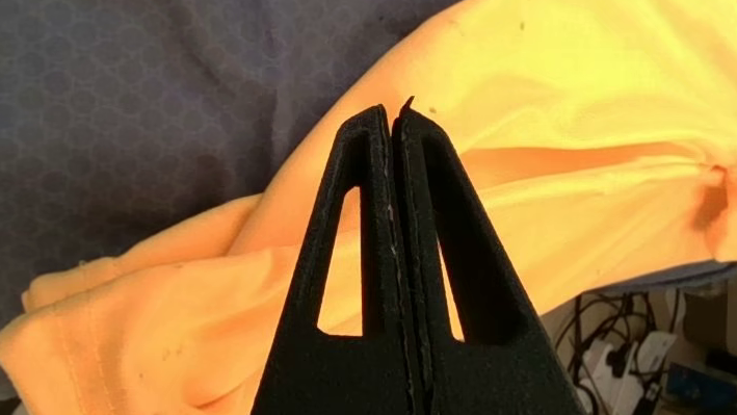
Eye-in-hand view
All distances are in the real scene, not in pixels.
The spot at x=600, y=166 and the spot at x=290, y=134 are 15.8 centimetres apart.
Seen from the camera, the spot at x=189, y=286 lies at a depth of 16.7 centimetres.
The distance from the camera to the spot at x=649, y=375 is 141.2 centimetres.
